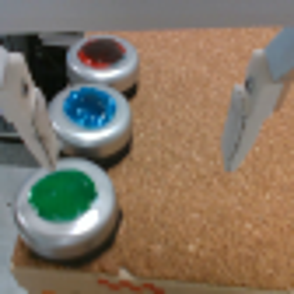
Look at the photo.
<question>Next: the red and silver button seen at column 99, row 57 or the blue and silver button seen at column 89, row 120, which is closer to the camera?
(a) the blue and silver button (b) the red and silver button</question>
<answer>a</answer>
